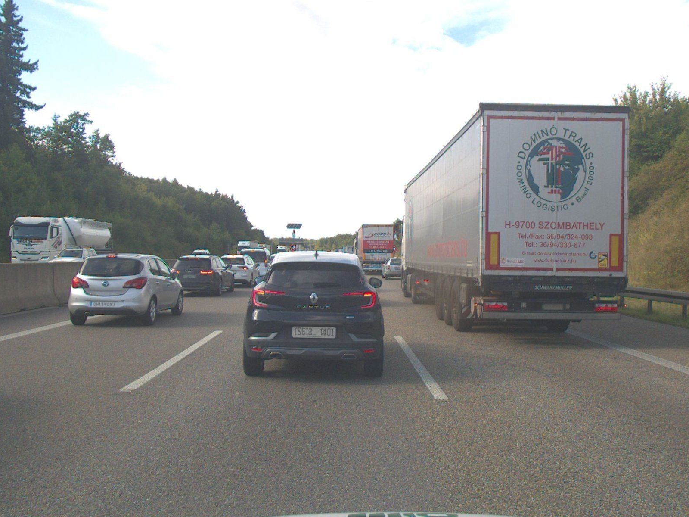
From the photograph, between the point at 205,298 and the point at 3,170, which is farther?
the point at 3,170

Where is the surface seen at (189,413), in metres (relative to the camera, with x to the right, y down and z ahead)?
(-1.51, 1.45, 6.87)

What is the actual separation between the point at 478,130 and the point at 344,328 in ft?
16.2

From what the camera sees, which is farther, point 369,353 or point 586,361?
point 586,361

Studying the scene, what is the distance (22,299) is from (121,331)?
5493 mm

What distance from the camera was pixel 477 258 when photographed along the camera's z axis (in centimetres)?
1184

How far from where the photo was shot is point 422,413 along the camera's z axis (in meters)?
6.83

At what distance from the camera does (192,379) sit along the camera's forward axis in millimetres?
8533

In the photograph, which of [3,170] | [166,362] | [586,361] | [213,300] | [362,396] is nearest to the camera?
[362,396]

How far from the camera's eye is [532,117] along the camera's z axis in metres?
11.7

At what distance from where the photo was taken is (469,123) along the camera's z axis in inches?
457

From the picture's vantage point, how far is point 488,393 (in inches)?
311

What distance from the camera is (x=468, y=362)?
10.4 meters

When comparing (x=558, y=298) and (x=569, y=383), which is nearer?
(x=569, y=383)

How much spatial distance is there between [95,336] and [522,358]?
25.2 feet

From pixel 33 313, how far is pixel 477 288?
11958 mm

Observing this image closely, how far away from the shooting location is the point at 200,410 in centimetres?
696

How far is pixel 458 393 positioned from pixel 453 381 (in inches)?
29.8

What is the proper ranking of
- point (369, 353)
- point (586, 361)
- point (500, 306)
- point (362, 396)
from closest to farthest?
point (362, 396) → point (369, 353) → point (586, 361) → point (500, 306)

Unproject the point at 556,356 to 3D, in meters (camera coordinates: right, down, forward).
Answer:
(3.42, 1.50, 11.14)

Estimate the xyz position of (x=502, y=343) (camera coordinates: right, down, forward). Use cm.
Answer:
(282, 145, 1233)

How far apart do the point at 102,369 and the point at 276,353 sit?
8.66ft

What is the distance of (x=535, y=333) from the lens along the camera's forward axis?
561 inches
